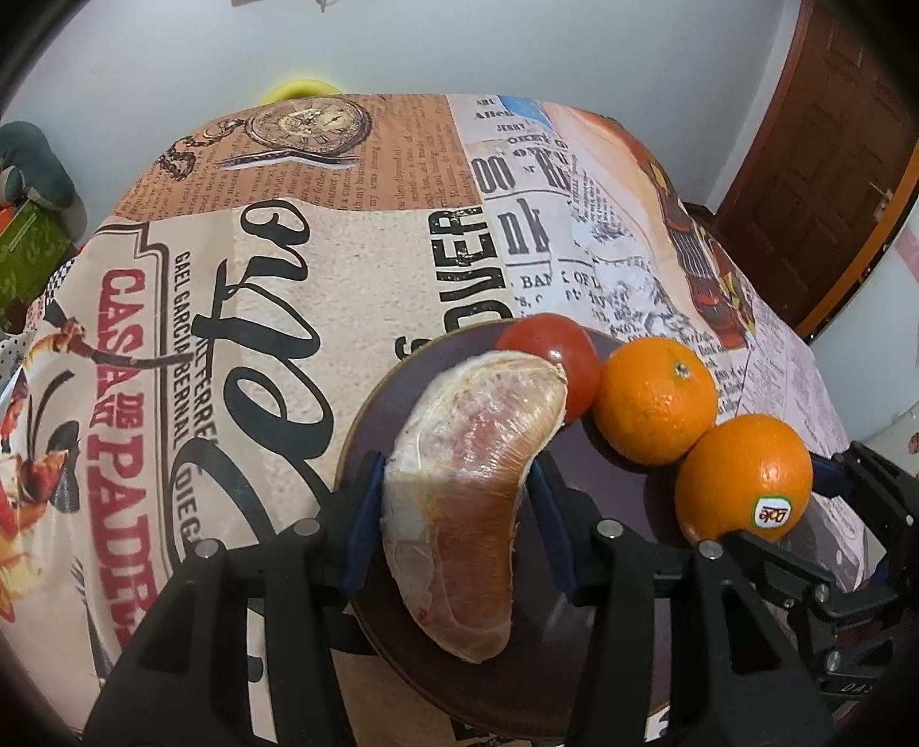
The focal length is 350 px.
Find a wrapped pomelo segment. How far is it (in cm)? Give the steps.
Pixel: (471, 489)
Edge pixels: (383, 479), (518, 512)
Span in pixels = √((518 - 383)² + (512 - 479)²) = 139 px
Actual span ≈ 4.2 cm
Depth = focal length × actual span / span in pixels = 350 × 4.2 / 139 = 10.6 cm
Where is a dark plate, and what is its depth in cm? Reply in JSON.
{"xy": [368, 437], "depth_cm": 12.6}
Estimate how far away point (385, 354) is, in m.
0.18
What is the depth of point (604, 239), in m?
0.24
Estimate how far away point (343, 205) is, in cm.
23.1
